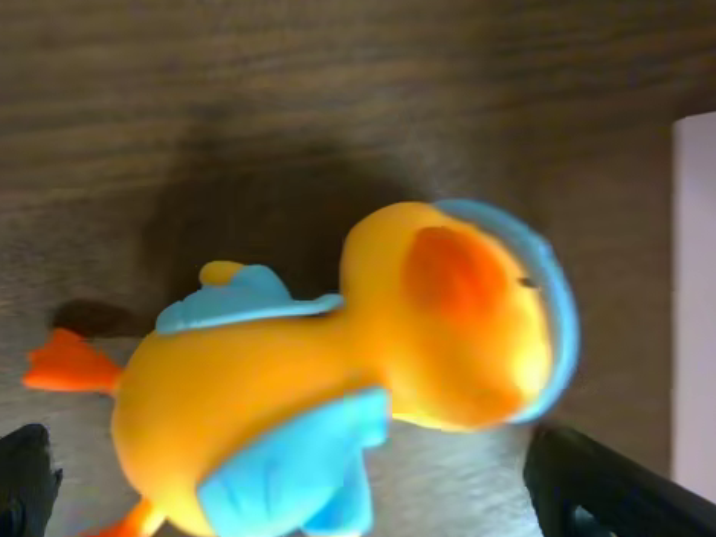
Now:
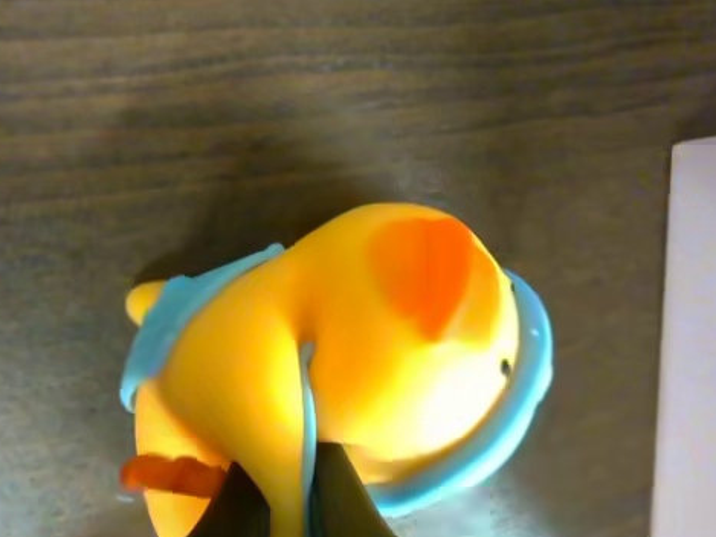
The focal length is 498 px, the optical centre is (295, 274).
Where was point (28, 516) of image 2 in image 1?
[102, 474]
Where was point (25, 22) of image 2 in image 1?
[102, 29]
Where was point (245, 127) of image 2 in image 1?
[290, 115]
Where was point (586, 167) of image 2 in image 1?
[595, 143]
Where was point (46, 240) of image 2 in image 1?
[119, 219]
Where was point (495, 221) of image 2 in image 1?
[514, 195]
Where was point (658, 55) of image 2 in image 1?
[655, 40]
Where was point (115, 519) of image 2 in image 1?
hidden
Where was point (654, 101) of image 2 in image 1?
[653, 81]
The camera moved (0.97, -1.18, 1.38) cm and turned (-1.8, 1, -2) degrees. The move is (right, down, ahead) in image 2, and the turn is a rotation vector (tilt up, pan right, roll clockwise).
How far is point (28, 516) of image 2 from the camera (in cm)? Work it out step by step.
In image 1: (102, 474)
Lens distortion: small
Without the rotation = (102, 474) rotated by (1.8, -1, 2) degrees = (88, 450)
Disparity in y = 450 - 516 = -66 px
Pixels from centre = 450 - 274 = 176 px
Depth = (focal length × move down - pixels from centre × move ahead) / disparity = (498 × (-1.18) - 176 × 1.38) / (-66) = (-587.64 - 242.88) / (-66) = -830.52 / (-66) = 12.6 cm
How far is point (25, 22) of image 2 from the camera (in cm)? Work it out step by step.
In image 1: (102, 29)
Lens distortion: small
Without the rotation = (102, 29) rotated by (1.8, -1, 2) degrees = (98, 1)
Disparity in x = 98 - 25 = 73 px
Pixels from centre = 98 - 295 = -197 px
Depth = (focal length × move right - pixels from centre × move ahead) / disparity = (498 × 0.97 - (-197) × 1.38) / 73 = (483.06 - (-271.86)) / 73 = 754.92 / 73 = 10.3 cm
